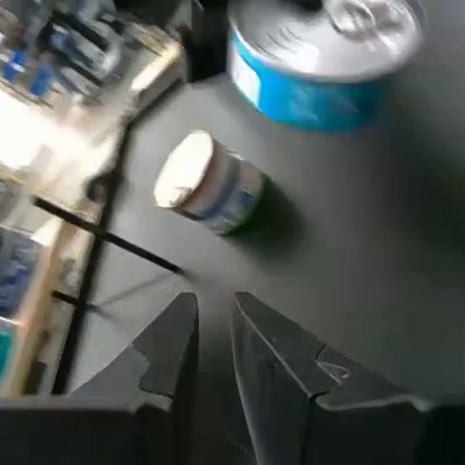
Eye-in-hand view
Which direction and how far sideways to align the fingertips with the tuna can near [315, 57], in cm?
right by 5.2 cm
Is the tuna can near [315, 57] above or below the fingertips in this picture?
above
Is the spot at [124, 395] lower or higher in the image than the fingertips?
lower
